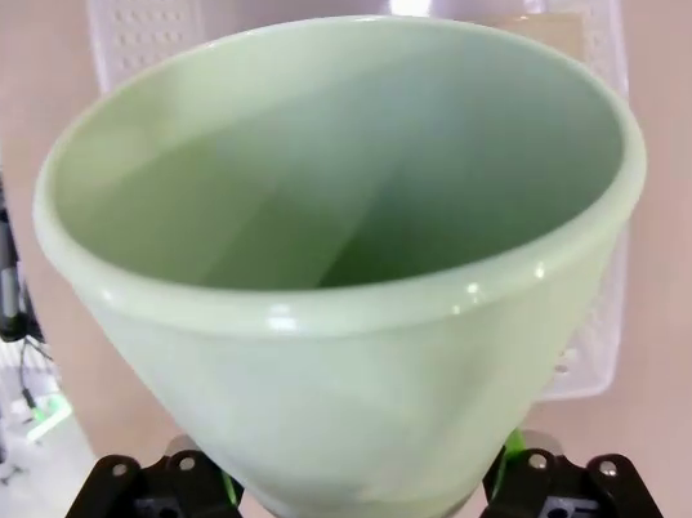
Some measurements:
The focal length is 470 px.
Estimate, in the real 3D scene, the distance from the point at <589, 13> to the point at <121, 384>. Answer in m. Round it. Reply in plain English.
The point at <589, 13> and the point at <121, 384> are 0.40m apart.
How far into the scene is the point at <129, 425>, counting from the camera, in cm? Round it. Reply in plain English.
Along the camera's viewing axis, the point at <129, 425> is 36cm out.
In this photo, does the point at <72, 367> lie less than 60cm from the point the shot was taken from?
yes
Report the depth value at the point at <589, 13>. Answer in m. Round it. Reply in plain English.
The point at <589, 13> is at a depth of 0.14m.
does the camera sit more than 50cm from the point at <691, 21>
no
